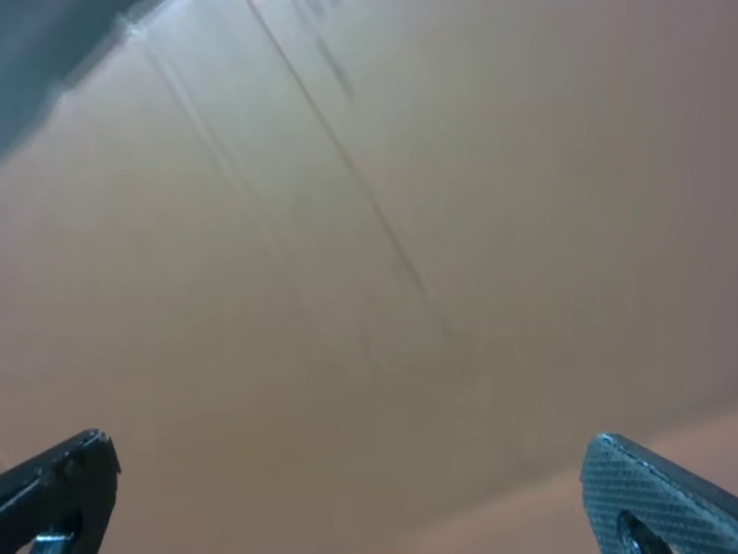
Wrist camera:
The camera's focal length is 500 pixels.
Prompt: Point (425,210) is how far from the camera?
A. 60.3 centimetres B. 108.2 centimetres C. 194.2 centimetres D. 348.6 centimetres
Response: A

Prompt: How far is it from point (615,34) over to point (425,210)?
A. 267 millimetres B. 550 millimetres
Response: A

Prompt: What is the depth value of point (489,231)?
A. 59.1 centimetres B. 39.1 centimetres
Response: A

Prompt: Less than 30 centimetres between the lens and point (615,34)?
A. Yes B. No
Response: B

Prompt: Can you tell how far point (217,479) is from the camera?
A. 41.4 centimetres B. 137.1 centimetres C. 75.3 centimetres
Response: C

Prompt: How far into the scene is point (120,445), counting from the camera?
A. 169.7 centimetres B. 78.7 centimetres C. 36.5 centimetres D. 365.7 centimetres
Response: B

